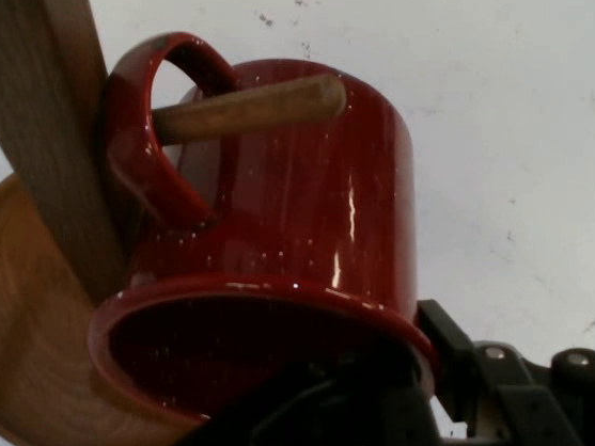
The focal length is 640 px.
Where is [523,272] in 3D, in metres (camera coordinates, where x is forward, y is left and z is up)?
(0.327, -0.114, -0.025)

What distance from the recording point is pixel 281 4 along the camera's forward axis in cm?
39.2

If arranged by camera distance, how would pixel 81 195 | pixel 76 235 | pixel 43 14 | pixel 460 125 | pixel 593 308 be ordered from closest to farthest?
pixel 43 14 < pixel 81 195 < pixel 76 235 < pixel 593 308 < pixel 460 125

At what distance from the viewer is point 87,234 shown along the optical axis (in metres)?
0.203

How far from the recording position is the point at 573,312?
1.050ft

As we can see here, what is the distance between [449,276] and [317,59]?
0.486 feet

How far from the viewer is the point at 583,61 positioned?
1.290ft

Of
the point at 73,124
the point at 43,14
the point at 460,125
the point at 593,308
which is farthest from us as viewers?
the point at 460,125

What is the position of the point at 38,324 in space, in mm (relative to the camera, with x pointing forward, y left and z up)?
(277, 110, -44)

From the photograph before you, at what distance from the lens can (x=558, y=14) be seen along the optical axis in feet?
1.342

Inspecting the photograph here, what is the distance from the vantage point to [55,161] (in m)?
0.167

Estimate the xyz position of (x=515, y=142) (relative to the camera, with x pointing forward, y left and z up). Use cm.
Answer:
(36.2, -12.1, 4.5)

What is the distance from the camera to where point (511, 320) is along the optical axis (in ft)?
1.032

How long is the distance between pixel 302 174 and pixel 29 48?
6.4 cm

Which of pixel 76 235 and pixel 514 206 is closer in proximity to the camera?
pixel 76 235

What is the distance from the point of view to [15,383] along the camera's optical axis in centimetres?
26.5

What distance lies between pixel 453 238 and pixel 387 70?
0.361 feet

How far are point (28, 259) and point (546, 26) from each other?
0.327m

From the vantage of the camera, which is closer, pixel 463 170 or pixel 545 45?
pixel 463 170

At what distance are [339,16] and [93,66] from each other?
10.41 inches

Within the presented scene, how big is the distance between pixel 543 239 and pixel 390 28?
0.508 feet

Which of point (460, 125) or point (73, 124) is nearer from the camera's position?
point (73, 124)

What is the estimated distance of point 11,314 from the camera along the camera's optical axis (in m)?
0.276
